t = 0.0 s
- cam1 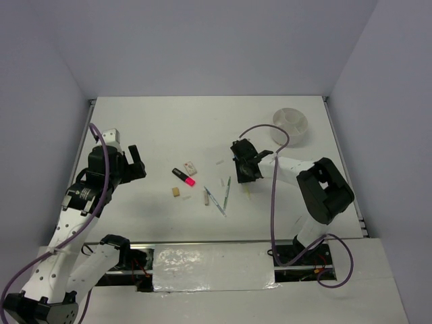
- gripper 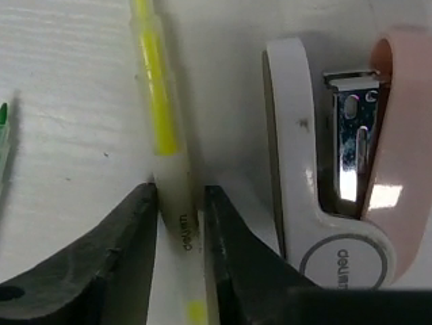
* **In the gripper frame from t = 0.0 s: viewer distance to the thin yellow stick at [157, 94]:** 5.3 inches.
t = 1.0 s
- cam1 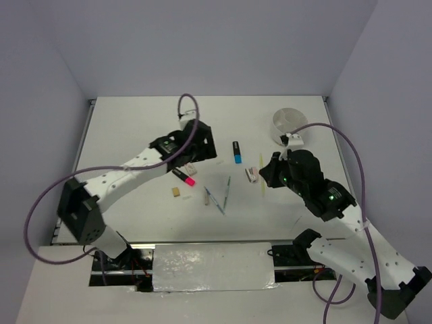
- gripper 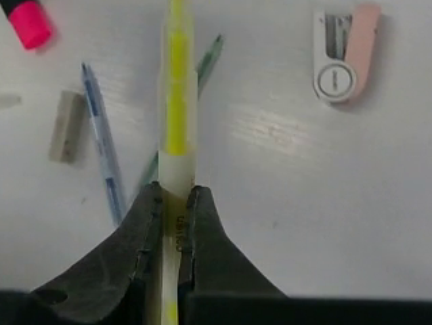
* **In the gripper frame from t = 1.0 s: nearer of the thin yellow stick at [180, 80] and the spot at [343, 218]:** The thin yellow stick at [180, 80].
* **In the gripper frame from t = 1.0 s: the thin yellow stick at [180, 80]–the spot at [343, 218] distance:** 9.5 inches.
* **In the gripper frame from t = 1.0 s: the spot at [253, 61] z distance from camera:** 14.5 inches.
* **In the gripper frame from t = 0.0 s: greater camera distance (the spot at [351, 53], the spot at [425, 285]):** The spot at [425, 285].
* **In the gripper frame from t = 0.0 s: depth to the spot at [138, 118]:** 5.5 inches.
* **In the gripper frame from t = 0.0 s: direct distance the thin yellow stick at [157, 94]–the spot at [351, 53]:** 1.9 inches.
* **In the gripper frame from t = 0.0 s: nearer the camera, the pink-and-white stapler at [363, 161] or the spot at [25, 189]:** The pink-and-white stapler at [363, 161].
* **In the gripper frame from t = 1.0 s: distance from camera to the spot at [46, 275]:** 16.0 inches.
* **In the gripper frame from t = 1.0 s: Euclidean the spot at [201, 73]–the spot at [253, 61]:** 1.5 inches.
